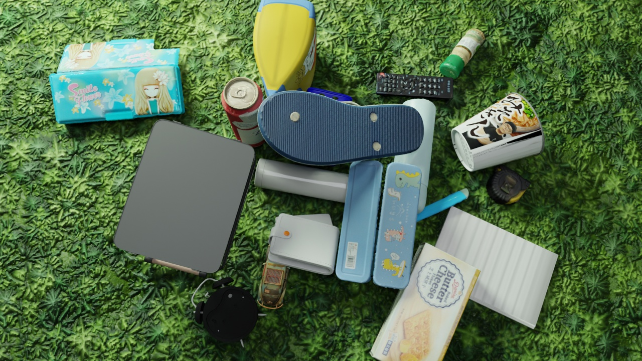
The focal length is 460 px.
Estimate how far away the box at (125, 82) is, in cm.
86.0
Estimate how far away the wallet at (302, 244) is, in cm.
80.1
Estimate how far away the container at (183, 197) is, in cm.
75.6
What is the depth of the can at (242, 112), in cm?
79.2
